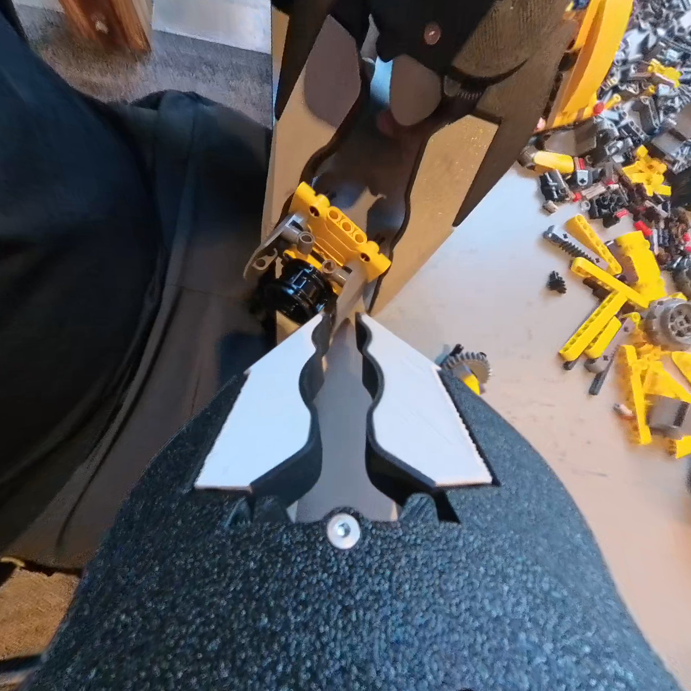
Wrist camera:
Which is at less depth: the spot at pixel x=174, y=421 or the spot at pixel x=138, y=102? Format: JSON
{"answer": "spot at pixel x=174, y=421"}

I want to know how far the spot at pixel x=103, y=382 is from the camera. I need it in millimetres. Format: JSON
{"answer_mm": 196}

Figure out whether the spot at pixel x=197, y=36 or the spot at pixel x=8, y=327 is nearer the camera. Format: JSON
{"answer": "spot at pixel x=8, y=327"}

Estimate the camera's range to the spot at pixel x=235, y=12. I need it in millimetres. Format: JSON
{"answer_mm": 959}

